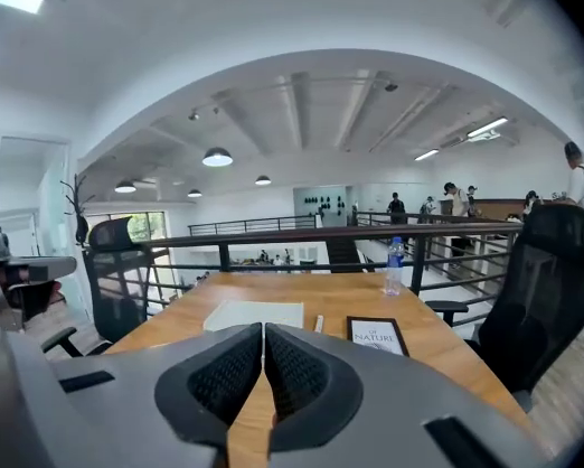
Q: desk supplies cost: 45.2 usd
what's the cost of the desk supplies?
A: 45.2 usd
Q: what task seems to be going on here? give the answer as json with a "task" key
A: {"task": "handling items on a wooden desk with a gripper"}
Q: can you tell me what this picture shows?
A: a gripper is held over a wooden table with a few items on it, next to a railing in a big white open office space with people in the background.
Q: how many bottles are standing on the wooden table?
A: just one
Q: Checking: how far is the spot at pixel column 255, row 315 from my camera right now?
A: about 0.42 metres
